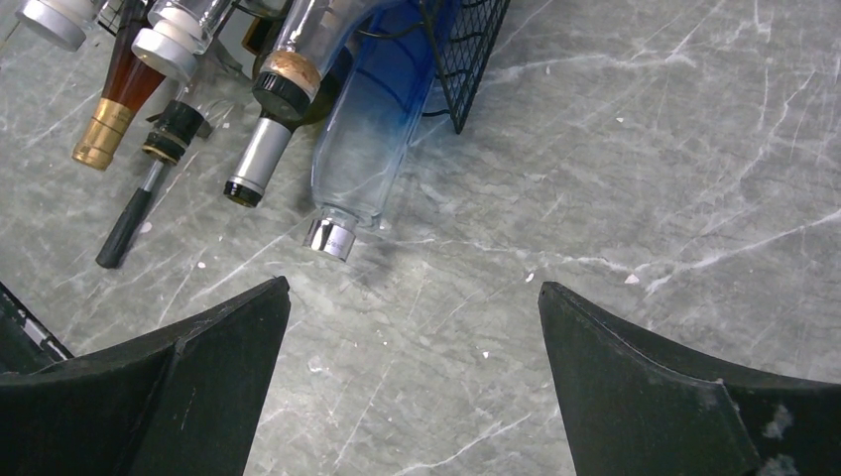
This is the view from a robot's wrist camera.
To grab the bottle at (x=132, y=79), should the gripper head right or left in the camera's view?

left

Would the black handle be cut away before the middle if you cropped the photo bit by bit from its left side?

yes

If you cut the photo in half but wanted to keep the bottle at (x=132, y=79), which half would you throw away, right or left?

right

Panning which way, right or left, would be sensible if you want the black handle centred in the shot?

left

